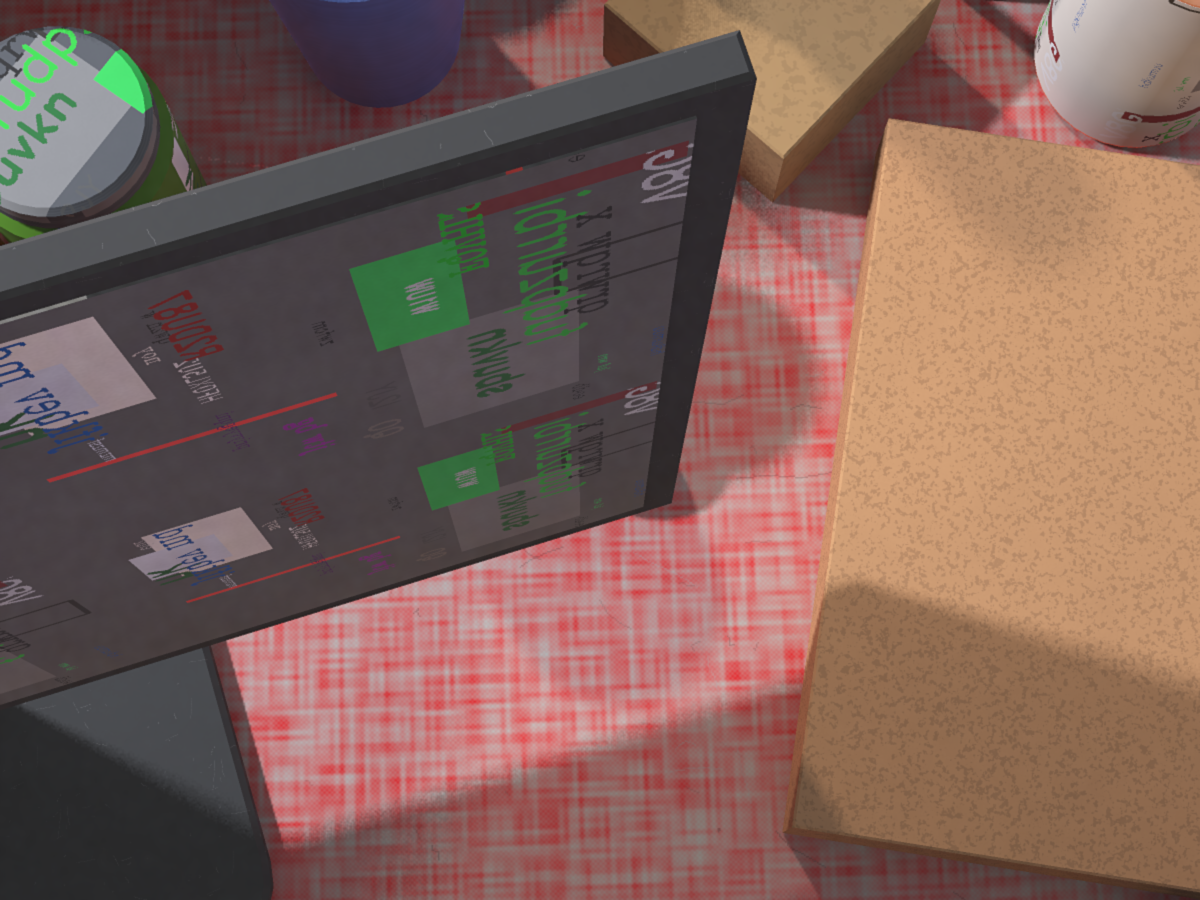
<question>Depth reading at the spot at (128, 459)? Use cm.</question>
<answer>41.4 centimeters</answer>
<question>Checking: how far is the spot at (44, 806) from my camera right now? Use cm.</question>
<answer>70.1 centimeters</answer>
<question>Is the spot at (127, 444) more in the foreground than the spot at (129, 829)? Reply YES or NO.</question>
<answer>YES</answer>
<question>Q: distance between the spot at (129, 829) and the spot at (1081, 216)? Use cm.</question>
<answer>36.3 centimeters</answer>
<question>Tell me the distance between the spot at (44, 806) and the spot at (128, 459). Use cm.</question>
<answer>32.0 centimeters</answer>
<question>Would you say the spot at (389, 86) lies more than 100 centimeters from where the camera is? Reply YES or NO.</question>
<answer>NO</answer>
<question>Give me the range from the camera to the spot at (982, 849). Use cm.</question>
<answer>67.5 centimeters</answer>
